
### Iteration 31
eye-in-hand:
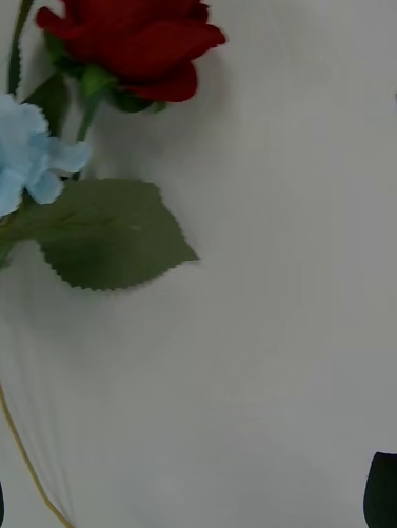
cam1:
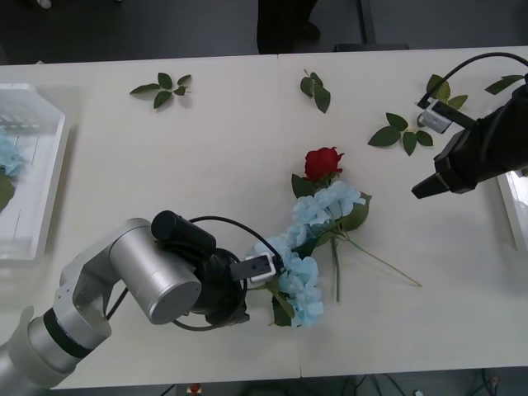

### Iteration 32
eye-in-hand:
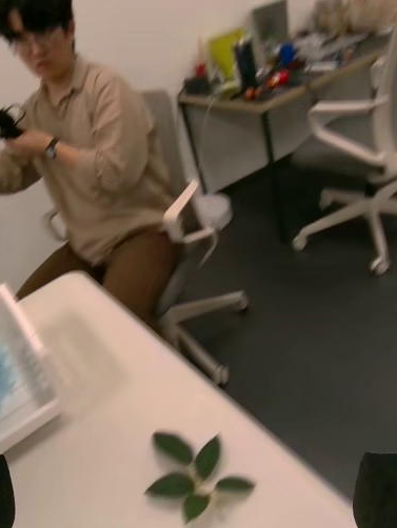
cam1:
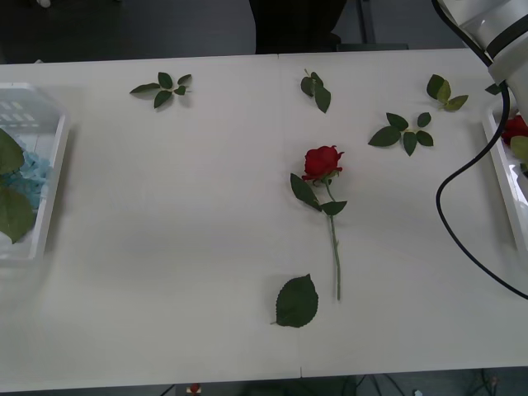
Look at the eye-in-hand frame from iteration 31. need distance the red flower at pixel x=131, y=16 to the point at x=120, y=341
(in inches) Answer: 6.7 inches
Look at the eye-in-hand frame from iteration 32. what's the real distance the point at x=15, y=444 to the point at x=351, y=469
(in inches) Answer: 31.4 inches
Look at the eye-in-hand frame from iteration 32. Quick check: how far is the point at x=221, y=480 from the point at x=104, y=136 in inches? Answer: 30.7 inches
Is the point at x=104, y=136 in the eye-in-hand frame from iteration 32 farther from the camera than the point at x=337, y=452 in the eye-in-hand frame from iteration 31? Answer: yes
